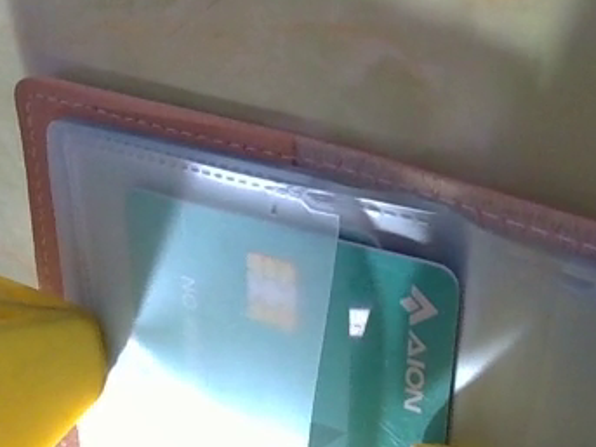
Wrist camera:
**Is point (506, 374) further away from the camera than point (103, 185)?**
no

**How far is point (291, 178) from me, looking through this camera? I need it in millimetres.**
It's roughly 94 millimetres from the lens.

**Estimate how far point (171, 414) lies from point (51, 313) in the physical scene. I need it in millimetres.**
Best guess: 28 millimetres.

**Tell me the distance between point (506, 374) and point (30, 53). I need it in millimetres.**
Close to 97 millimetres.

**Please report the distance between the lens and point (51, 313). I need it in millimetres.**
118 millimetres from the camera.

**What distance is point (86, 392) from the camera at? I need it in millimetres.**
Point (86, 392) sits about 120 millimetres away.

